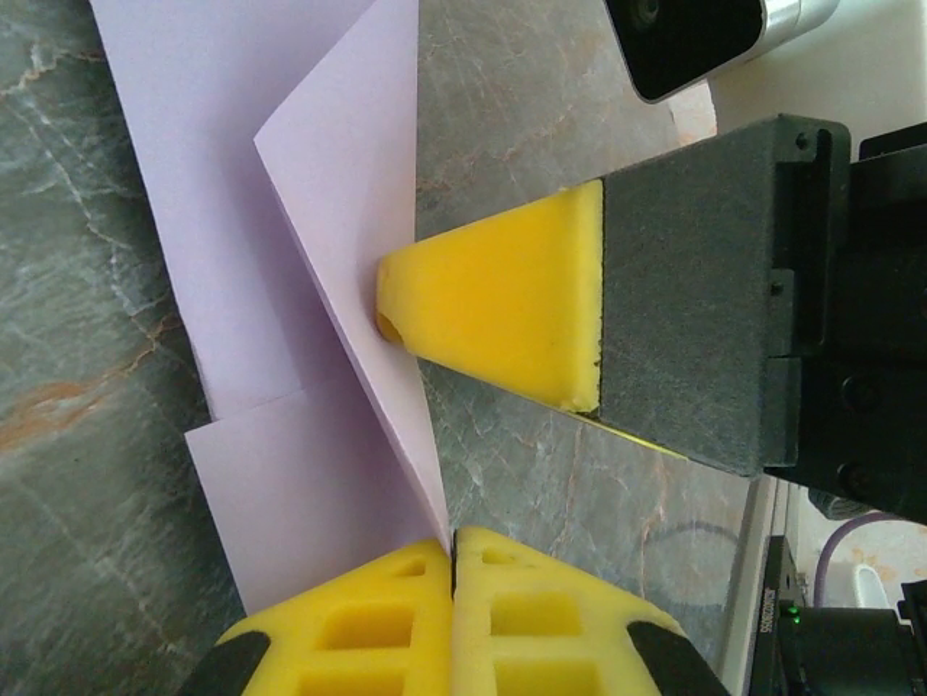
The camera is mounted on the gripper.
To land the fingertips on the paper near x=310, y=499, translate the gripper 1 in to the left, 0 in up and 0 in forward.
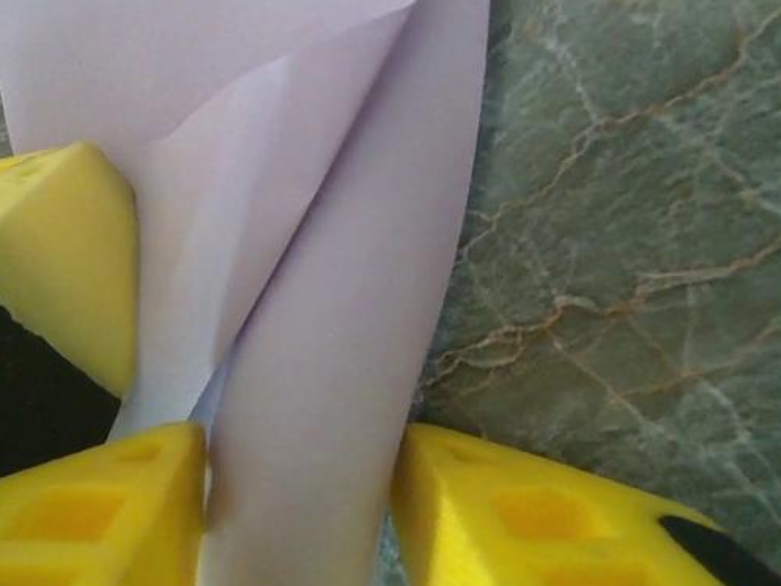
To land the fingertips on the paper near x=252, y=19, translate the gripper 0 in to the left, 2 in up and 1 in forward.
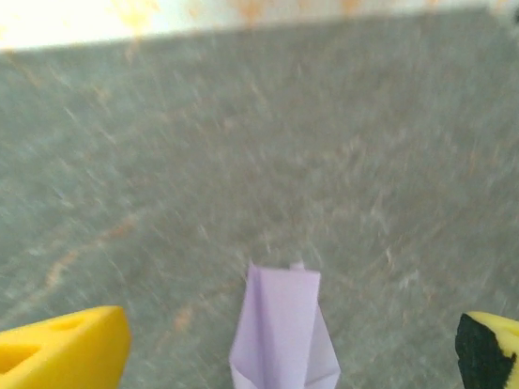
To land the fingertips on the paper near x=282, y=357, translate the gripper 0 in to the left, 6 in down and 5 in forward.
